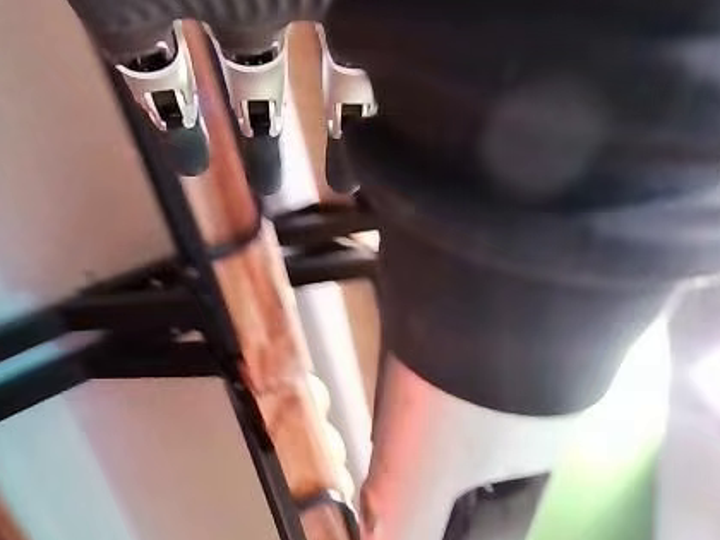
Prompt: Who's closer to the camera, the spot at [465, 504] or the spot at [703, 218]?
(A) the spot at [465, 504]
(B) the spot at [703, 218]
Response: B

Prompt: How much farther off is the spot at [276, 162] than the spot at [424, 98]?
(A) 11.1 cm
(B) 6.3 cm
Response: A

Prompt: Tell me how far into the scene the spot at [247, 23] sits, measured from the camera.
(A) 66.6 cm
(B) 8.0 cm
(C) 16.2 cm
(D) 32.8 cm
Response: B

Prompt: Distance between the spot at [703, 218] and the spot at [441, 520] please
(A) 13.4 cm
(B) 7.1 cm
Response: B

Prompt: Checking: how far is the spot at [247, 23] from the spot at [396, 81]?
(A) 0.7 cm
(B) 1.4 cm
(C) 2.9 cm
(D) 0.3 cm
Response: C

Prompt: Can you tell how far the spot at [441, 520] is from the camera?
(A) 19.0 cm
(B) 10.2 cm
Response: B

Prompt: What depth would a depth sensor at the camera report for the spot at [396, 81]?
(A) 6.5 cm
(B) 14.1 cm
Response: A

